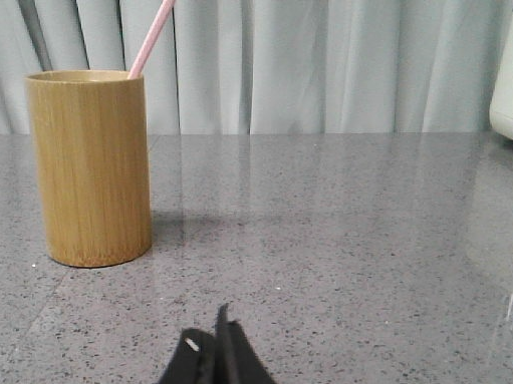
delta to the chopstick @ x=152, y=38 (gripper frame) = left: 0.040 m / up: 0.074 m / forward: 0.265 m
